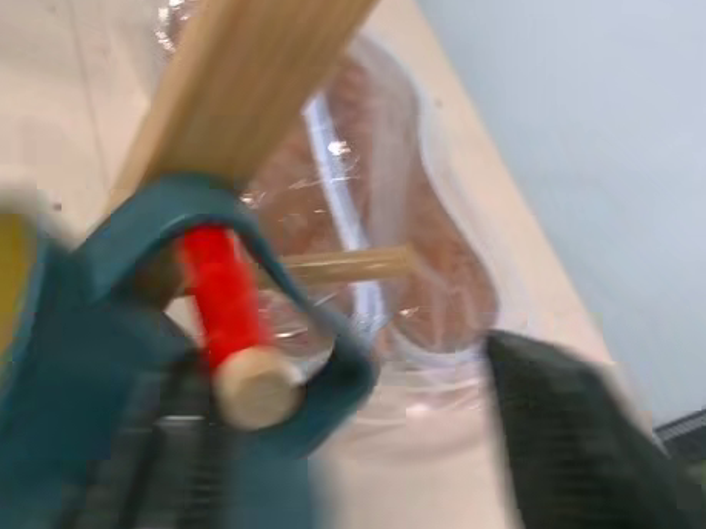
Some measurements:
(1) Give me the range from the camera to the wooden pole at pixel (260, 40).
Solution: The depth is 3.6 inches.
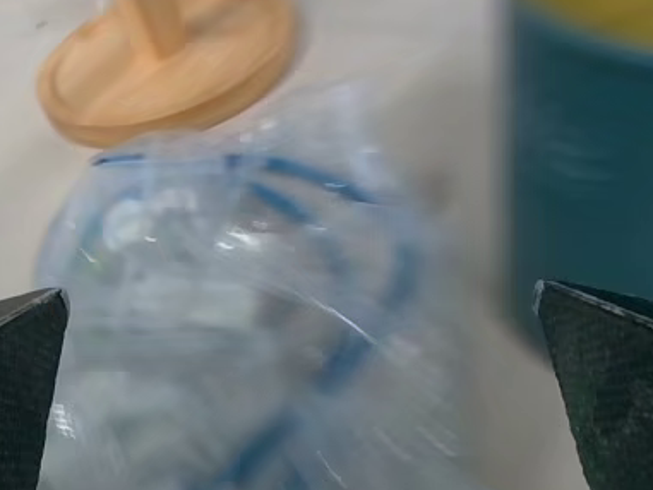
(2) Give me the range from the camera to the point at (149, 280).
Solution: The depth is 7.6 inches.
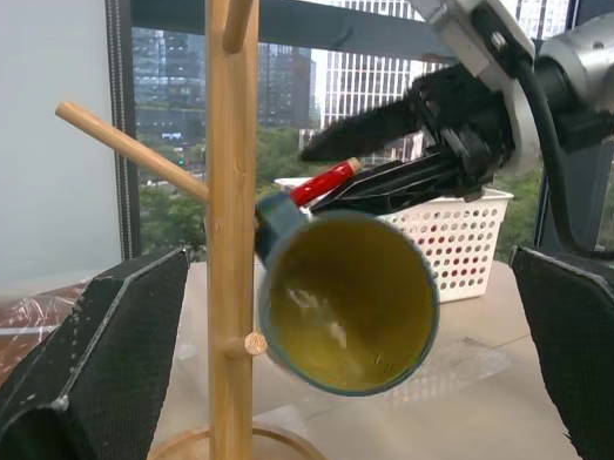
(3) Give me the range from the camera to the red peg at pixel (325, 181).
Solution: The depth is 8.4 inches.
